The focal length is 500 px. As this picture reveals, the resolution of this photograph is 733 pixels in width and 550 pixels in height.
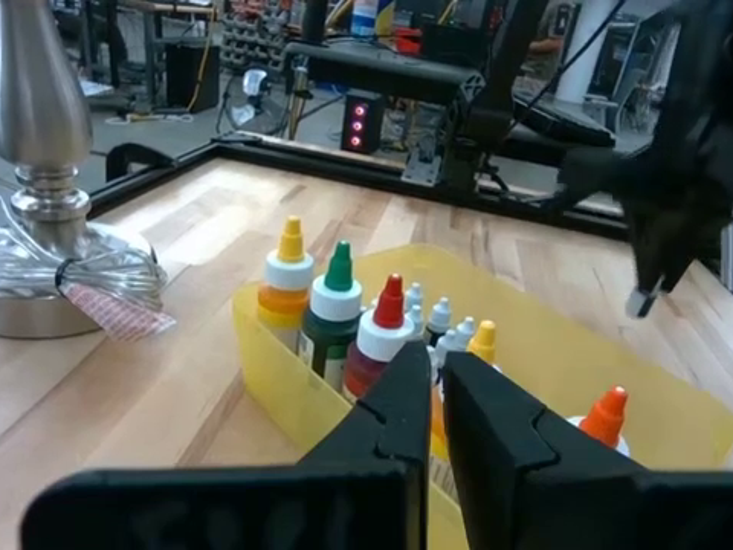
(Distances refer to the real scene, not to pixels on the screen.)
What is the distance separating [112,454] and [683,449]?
355 mm

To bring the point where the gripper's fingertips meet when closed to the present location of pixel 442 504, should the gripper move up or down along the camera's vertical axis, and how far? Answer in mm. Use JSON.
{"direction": "down", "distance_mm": 77}

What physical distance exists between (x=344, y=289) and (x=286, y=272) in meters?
0.051

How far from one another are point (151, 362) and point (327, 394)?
197 millimetres

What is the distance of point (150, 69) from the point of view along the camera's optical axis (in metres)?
3.990

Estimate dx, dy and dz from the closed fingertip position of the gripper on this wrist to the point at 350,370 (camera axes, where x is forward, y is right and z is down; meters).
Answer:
(0.160, -0.025, 0.031)

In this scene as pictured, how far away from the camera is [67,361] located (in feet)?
1.251

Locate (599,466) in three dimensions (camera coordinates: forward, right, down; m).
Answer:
(0.057, 0.028, 0.023)

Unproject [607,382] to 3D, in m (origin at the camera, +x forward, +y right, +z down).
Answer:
(0.332, 0.167, 0.075)

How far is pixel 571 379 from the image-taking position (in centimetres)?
35.4

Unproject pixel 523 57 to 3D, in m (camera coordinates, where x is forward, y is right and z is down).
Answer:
(0.613, 0.197, -0.274)

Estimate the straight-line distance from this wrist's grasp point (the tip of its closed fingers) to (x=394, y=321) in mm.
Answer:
145

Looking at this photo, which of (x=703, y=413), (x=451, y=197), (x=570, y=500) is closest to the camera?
(x=570, y=500)

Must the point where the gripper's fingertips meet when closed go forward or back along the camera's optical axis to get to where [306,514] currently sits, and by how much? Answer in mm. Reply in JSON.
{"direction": "back", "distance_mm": 74}

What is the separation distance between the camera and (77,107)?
37.6 centimetres

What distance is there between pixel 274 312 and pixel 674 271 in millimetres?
309

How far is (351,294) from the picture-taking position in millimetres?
282

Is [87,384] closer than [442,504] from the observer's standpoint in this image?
No

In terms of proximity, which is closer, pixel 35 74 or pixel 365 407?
pixel 365 407

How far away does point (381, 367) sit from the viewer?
0.259m

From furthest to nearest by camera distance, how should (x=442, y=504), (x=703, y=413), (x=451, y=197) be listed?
(x=451, y=197)
(x=703, y=413)
(x=442, y=504)

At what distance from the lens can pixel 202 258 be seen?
0.573m

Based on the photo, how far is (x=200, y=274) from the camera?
1.772 feet

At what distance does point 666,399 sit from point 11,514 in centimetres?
38.0

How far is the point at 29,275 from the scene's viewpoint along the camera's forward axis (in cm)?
38.5

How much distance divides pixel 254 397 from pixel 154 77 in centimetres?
431.8

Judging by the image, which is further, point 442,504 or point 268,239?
point 268,239
